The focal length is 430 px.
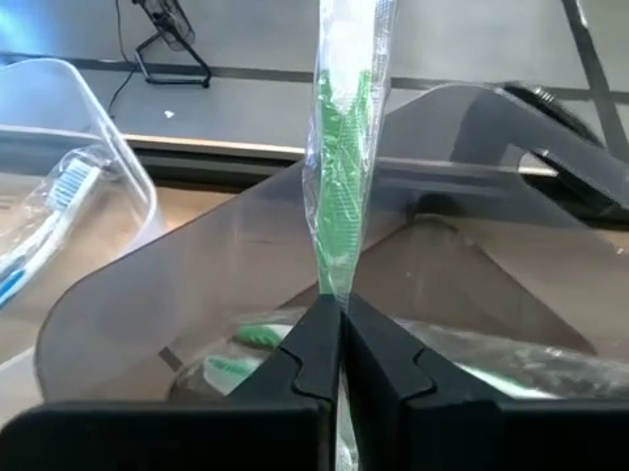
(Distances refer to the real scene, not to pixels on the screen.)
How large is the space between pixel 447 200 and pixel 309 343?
0.592ft

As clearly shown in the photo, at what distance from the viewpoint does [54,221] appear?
21.8cm

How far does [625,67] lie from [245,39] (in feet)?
5.174

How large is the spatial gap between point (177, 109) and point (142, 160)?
1.511 metres

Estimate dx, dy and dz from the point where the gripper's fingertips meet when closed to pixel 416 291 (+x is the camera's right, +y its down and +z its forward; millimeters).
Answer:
(43, 10, 105)

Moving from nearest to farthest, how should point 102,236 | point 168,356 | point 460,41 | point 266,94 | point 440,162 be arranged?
point 168,356, point 440,162, point 102,236, point 266,94, point 460,41

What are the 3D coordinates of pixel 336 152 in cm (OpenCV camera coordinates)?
(0.5, -1.9, 9.9)

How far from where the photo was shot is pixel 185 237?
15.3 centimetres

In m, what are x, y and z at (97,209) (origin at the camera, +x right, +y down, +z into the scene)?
(-0.127, -0.015, 0.244)

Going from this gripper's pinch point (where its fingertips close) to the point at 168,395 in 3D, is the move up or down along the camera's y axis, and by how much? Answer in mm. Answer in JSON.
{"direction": "down", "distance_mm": 52}

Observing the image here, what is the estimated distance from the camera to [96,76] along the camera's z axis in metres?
1.770

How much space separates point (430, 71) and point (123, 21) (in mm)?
1490

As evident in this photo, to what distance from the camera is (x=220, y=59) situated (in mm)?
1819

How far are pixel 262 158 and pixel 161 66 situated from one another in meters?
1.774

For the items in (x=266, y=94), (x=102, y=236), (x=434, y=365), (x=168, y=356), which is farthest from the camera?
(x=266, y=94)

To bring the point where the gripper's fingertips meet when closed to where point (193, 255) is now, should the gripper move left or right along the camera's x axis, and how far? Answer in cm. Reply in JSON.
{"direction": "left", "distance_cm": 5.4}

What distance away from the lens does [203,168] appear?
24.9 centimetres

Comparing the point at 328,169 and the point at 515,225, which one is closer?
the point at 328,169

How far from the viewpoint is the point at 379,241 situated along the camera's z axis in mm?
232

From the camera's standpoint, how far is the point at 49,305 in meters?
0.214

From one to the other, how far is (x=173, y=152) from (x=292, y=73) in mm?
1604

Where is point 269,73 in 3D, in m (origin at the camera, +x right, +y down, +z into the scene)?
(-0.188, -0.669, 1.745)

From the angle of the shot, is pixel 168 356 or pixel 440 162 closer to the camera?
pixel 168 356

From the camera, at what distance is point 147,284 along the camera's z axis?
15.0cm

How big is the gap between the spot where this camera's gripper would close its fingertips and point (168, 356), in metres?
0.109

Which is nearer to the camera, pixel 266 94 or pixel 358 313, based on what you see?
pixel 358 313

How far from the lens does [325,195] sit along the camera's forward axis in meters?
0.100
